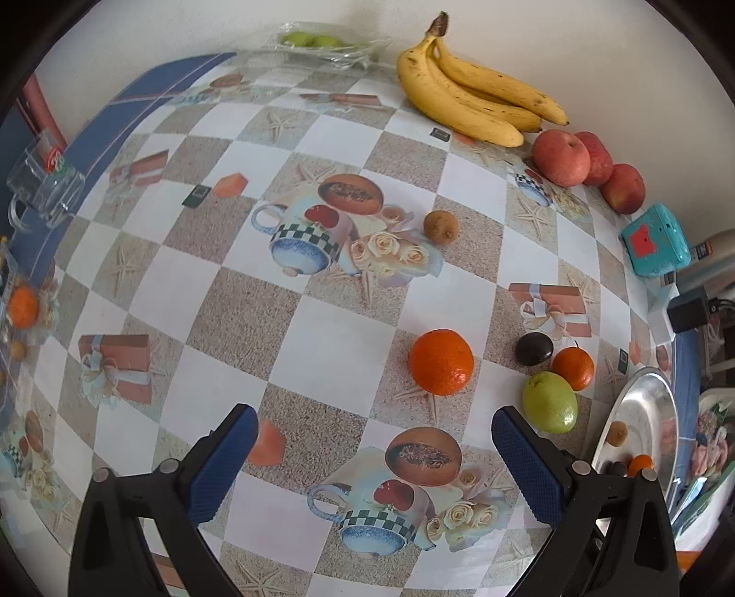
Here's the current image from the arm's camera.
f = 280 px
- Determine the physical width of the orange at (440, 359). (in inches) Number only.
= 1.5
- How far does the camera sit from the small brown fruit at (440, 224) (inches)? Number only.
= 7.3
